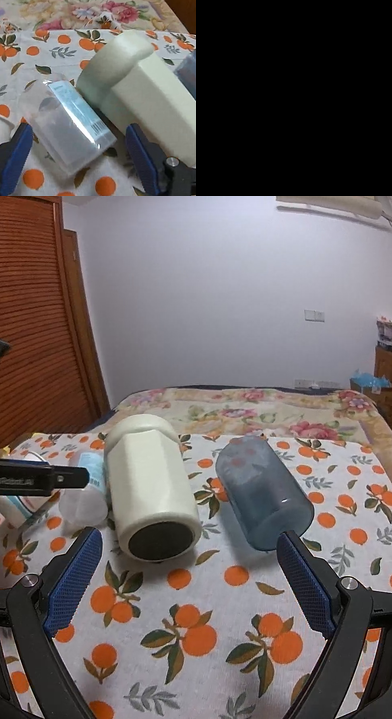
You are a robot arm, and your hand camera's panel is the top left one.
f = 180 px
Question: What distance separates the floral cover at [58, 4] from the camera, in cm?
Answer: From the viewpoint of this photo, the floral cover at [58, 4] is 83.0 centimetres away.

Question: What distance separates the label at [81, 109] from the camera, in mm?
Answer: The label at [81, 109] appears at a camera distance of 142 millimetres.

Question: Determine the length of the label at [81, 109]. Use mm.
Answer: Physically, the label at [81, 109] is about 59 millimetres in length.

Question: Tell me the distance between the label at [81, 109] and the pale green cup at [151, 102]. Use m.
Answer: As the crow flies, the label at [81, 109] to the pale green cup at [151, 102] is 0.057 metres.

